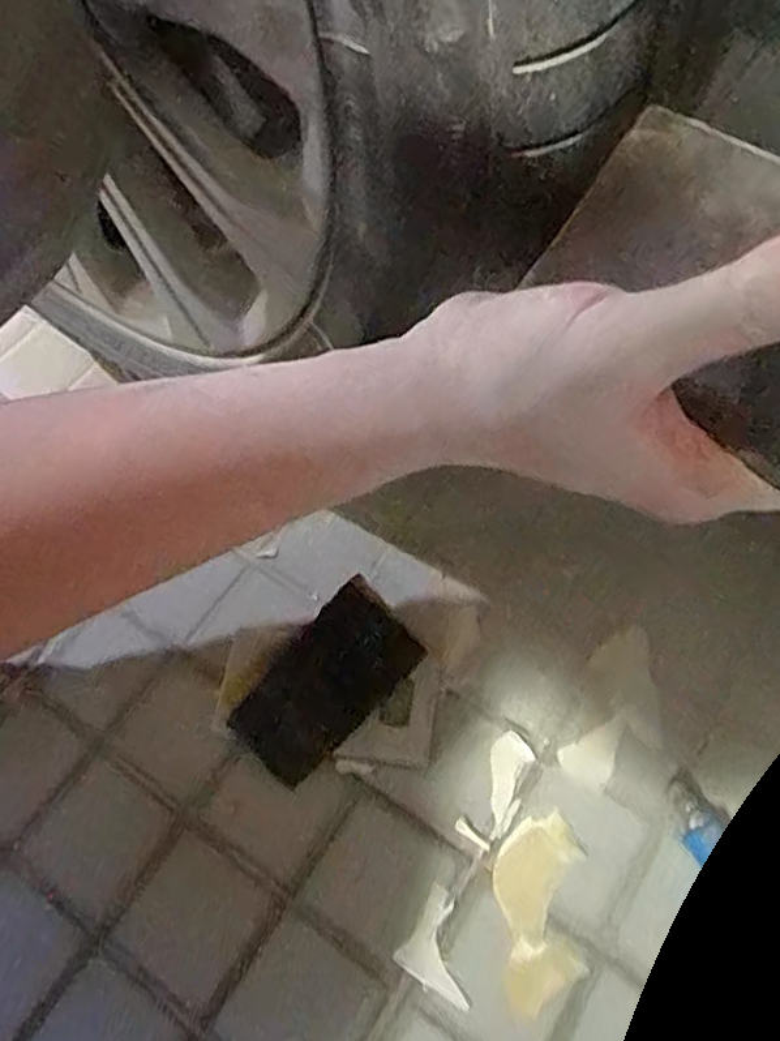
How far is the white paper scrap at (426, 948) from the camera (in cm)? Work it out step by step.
Edge pixels: (439, 884), (458, 1010)
Actual size ≈ 6.9 cm
Size in the image = √((458 - 439)² + (1010 - 884)²) = 127 px
Focal length ≈ 730 px
Depth = focal length × actual size / size in the image = 730 × 6.9 / 127 = 39.7 cm
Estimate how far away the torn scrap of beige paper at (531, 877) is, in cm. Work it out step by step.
Edge pixels: (560, 814), (509, 933)
Actual size ≈ 7.2 cm
Size in the image = √((560 - 509)² + (933 - 814)²) = 129 px
Depth = focal length × actual size / size in the image = 730 × 7.2 / 129 = 40.7 cm
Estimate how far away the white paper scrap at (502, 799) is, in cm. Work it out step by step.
Edge pixels: (523, 738), (473, 845)
Actual size ≈ 6.9 cm
Size in the image = √((523 - 473)² + (845 - 738)²) = 118 px
Depth = focal length × actual size / size in the image = 730 × 6.9 / 118 = 42.7 cm
